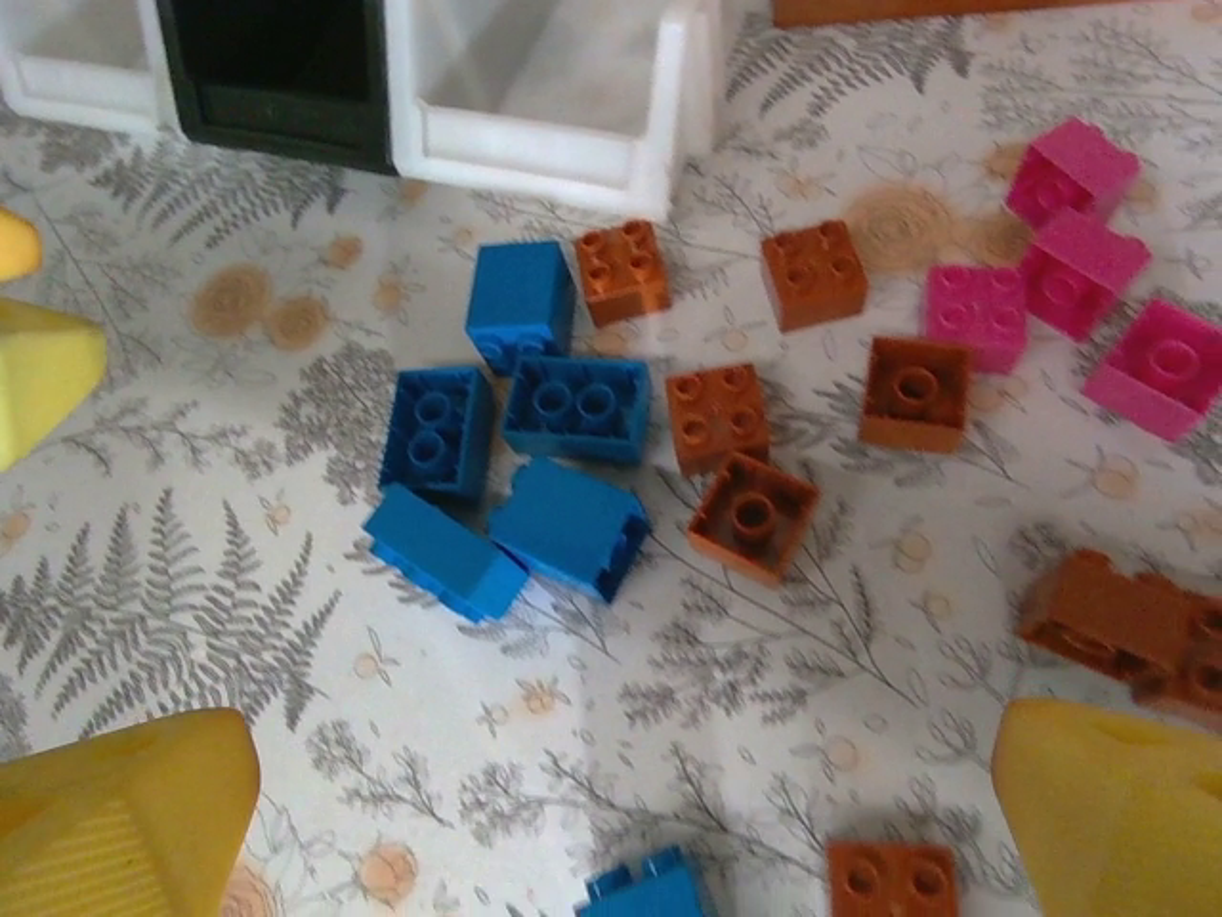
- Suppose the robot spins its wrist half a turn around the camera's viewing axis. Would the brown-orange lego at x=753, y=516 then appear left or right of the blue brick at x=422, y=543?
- left
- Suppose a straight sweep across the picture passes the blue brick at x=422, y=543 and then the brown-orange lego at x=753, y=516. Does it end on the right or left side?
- right
